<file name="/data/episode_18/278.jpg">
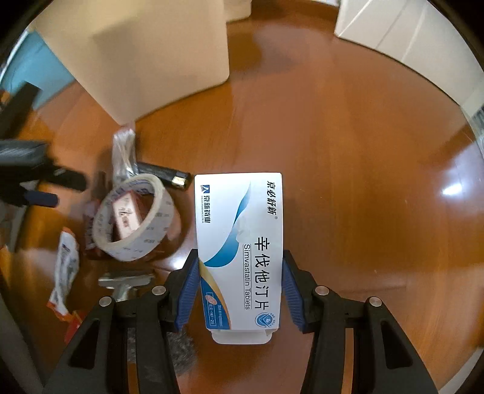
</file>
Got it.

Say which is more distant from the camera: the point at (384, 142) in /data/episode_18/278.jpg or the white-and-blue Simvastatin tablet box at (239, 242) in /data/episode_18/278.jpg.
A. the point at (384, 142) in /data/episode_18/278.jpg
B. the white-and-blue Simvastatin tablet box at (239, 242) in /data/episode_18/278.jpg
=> A
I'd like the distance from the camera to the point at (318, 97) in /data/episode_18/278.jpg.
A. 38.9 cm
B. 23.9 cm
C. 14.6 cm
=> B
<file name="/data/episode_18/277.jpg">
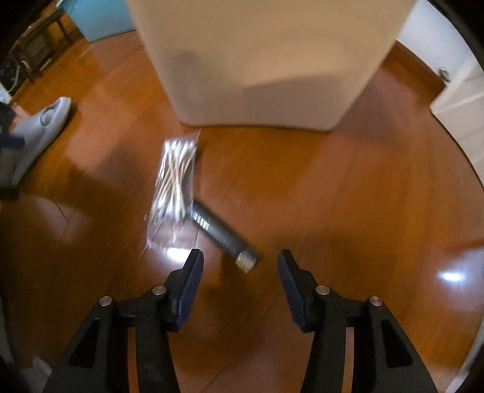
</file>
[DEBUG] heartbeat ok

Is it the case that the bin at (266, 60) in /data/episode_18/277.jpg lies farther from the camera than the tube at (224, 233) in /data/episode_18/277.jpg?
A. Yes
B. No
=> B
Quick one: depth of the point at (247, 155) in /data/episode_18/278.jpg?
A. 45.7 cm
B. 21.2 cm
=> B
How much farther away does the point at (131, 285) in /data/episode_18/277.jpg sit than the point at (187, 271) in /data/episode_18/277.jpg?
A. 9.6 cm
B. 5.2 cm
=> B
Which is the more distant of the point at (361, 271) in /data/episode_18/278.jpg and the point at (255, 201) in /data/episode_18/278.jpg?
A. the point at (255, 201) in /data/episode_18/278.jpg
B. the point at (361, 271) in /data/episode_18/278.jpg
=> B
